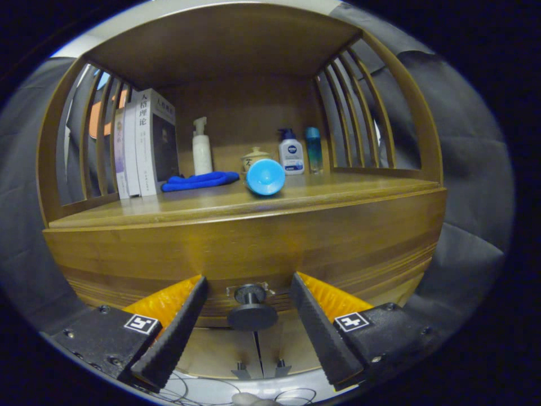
Next: the point at (x=262, y=248) or the translucent blue bottle seen at (x=314, y=148), which is closer to the camera?

the point at (x=262, y=248)

Give the depth of the blue cap seen at (x=265, y=177) relative to the camera. Measure in millimetres.

144 millimeters

which one closer to camera, the round dark metal knob seen at (x=252, y=309) or the soft blue folded cloth seen at (x=199, y=180)?

the round dark metal knob

